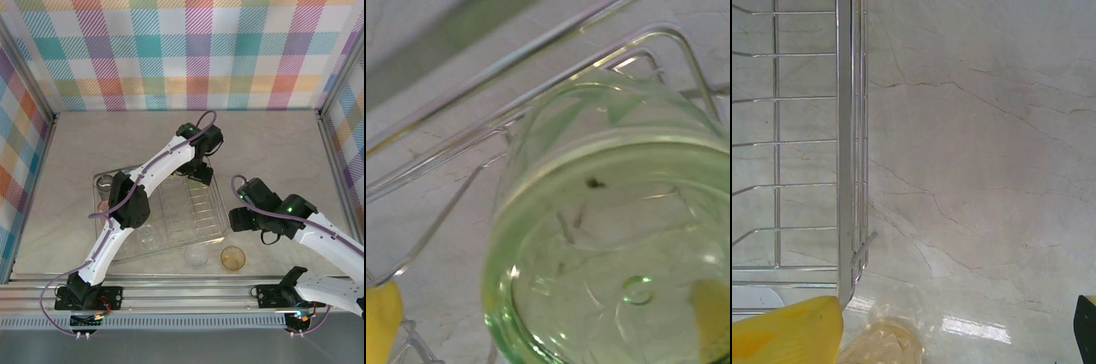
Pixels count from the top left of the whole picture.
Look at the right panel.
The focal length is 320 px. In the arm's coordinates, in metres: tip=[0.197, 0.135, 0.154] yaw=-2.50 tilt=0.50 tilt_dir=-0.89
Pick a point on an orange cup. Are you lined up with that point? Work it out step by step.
Orange cup: pixel (877, 353)
Where the gripper would land: (962, 249)
Gap right in the picture ≈ -0.052 m
Gap up in the picture ≈ -0.055 m
Picture right, in the arm's axes = (cos(yaw), sin(yaw)) = (cos(-2.50), sin(-2.50)) = (-0.801, -0.598)
Picture up, in the arm's axes = (-sin(yaw), cos(yaw)) = (0.598, -0.801)
Move = gap right × picture right + gap up × picture up = -0.052 × (-0.801, -0.598) + (-0.055) × (0.598, -0.801) = (0.009, 0.075) m
Goal = tip + move = (0.197, 0.135) + (0.009, 0.075) = (0.206, 0.210) m
Length of the move = √(0.009² + 0.075²) = 0.076 m
Lined up (within 0.02 m)? 0.076 ≥ 0.02, so no
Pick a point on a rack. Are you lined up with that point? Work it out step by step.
Rack: pixel (849, 160)
Where the gripper would land: (962, 249)
Gap right in the picture ≈ -0.044 m
Gap up in the picture ≈ 0.051 m
Picture right, in the arm's axes = (cos(yaw), sin(yaw)) = (cos(-2.50), sin(-2.50)) = (-0.801, -0.598)
Picture up, in the arm's axes = (-sin(yaw), cos(yaw)) = (0.598, -0.801)
Move = gap right × picture right + gap up × picture up = -0.044 × (-0.801, -0.598) + 0.051 × (0.598, -0.801) = (0.066, -0.015) m
Goal = tip + move = (0.197, 0.135) + (0.066, -0.015) = (0.263, 0.120) m
Length of the move = √(0.066² + (-0.015)²) = 0.068 m
Lined up (within 0.02 m)? 0.068 ≥ 0.02, so no
